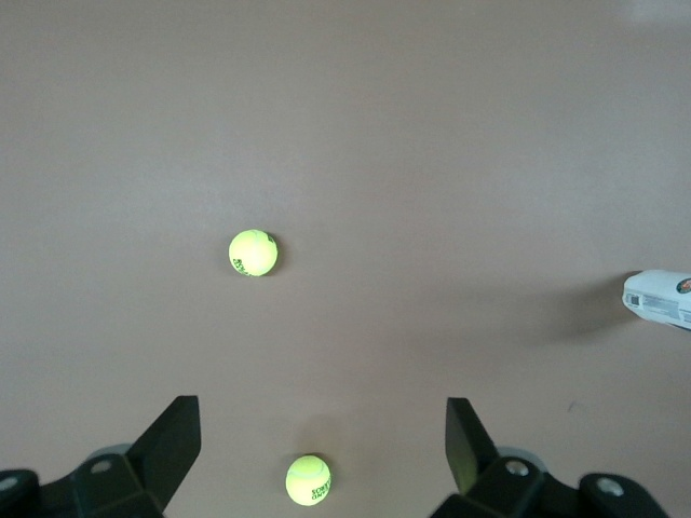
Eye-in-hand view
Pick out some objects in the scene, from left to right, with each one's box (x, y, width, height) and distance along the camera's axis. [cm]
- yellow tennis ball: [229, 230, 48, 46]; 58.8 cm
- yellow tennis ball: [286, 455, 45, 51]; 61.0 cm
- white plastic bottle: [622, 270, 69, 61]; 54.9 cm

